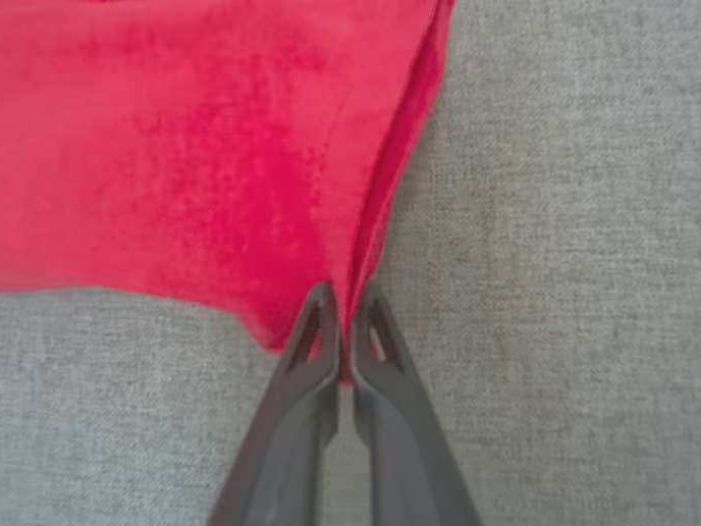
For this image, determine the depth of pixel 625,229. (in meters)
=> 0.106
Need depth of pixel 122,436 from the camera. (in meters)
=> 0.119
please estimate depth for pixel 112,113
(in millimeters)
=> 120
